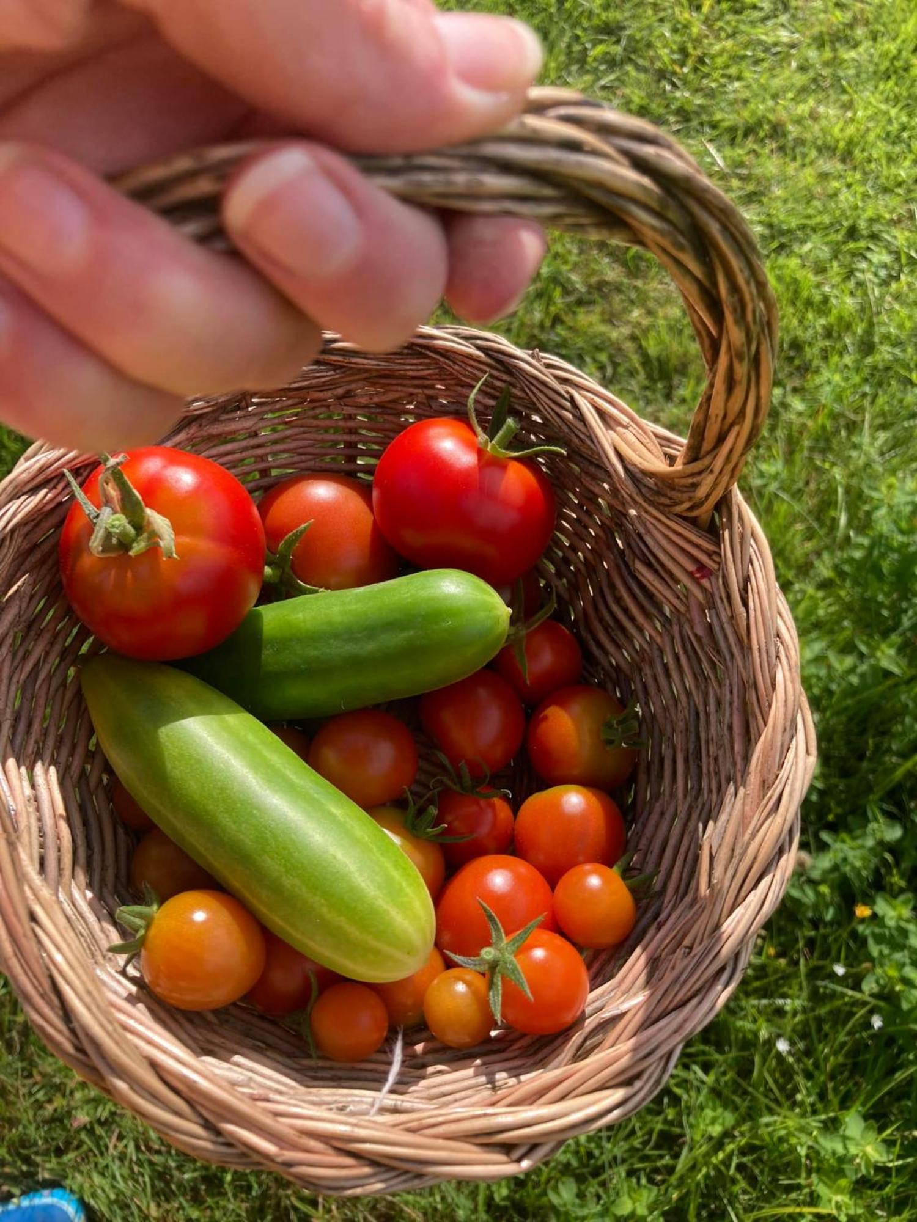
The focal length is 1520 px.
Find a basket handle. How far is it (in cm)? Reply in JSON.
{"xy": [589, 200], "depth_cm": 30.8}
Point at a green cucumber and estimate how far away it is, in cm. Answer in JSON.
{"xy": [261, 820], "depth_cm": 40.9}
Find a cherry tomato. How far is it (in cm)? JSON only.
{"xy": [156, 580], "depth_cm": 41.1}
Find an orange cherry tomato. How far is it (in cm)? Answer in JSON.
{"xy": [202, 951], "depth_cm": 40.3}
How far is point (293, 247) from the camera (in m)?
0.27
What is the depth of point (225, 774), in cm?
41.2
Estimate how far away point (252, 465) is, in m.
0.50
